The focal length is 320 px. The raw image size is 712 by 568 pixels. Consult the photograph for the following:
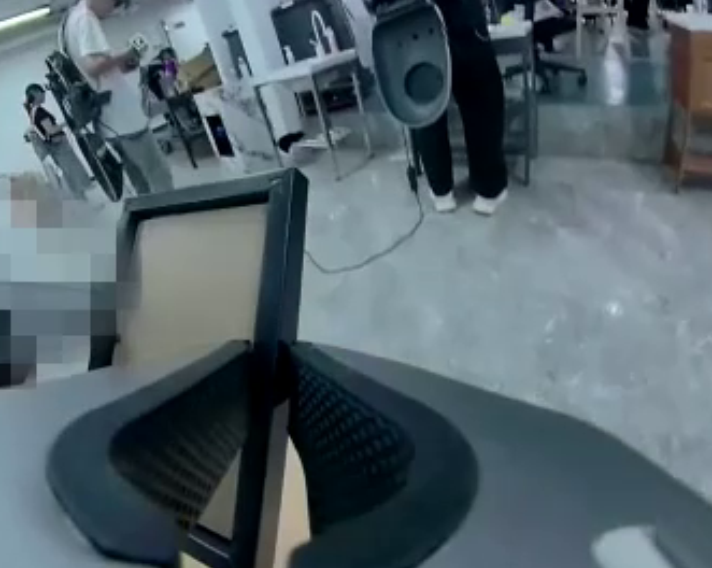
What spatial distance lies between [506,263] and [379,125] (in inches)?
60.30

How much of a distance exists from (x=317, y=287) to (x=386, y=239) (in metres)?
0.413

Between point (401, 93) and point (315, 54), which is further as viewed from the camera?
point (315, 54)

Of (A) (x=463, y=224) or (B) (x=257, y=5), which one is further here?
(B) (x=257, y=5)

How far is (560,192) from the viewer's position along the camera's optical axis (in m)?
1.561

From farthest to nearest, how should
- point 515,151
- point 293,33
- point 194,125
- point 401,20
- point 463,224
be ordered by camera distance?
point 194,125 → point 293,33 → point 515,151 → point 463,224 → point 401,20

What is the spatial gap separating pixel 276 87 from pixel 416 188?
1.595 metres

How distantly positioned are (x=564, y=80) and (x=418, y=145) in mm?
1448

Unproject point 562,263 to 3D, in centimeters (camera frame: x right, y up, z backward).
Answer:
(81.1, 4.5, -124.7)

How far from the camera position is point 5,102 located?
238.0 cm

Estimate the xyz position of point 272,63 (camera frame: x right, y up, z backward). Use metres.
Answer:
(-0.651, 1.850, -2.265)

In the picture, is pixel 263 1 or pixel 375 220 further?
pixel 263 1

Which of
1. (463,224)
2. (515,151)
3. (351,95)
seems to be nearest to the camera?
(463,224)

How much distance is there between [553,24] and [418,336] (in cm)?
202.9

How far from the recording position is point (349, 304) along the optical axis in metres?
1.327

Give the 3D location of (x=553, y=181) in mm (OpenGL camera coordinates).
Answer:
(1080, 484, -1633)

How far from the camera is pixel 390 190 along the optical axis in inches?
75.62

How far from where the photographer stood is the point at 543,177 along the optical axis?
1686 mm

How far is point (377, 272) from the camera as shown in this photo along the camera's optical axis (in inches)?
56.50

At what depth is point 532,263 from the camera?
128.6 centimetres

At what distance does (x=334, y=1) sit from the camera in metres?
2.057

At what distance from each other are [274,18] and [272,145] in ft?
3.766

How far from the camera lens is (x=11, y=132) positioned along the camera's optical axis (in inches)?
103.27
